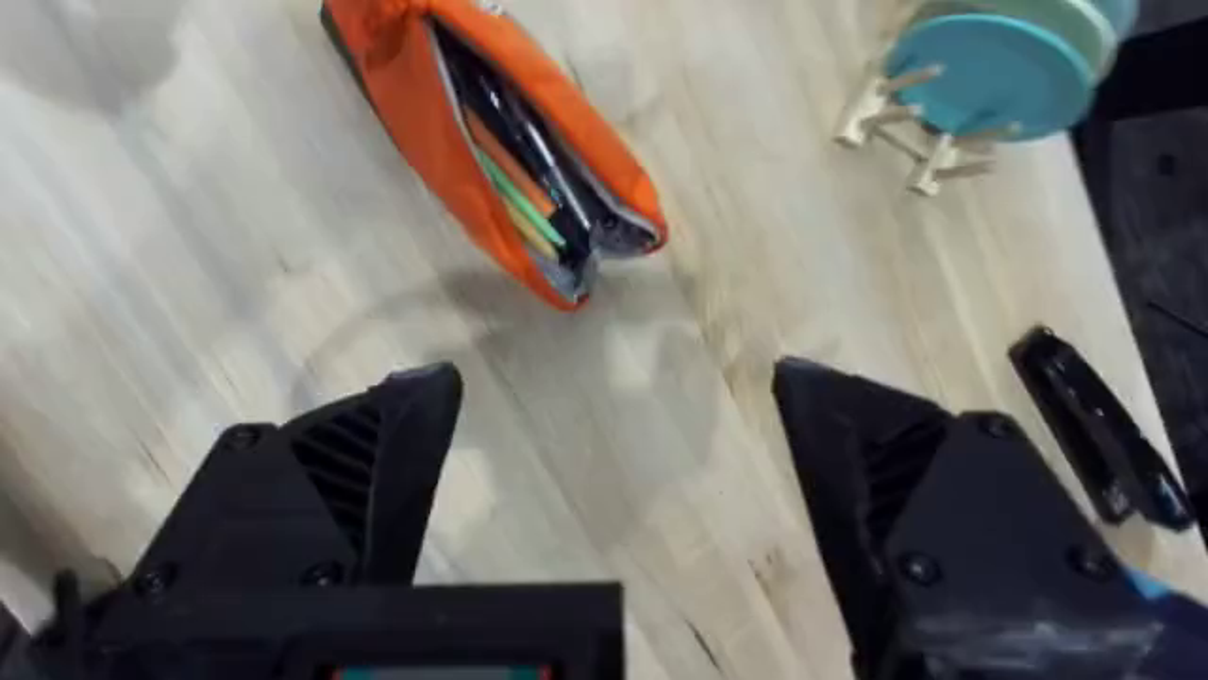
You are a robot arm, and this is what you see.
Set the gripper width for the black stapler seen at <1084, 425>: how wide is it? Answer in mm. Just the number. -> 58
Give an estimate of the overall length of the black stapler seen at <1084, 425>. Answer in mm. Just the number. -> 171
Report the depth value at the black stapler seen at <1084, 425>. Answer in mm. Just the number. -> 527
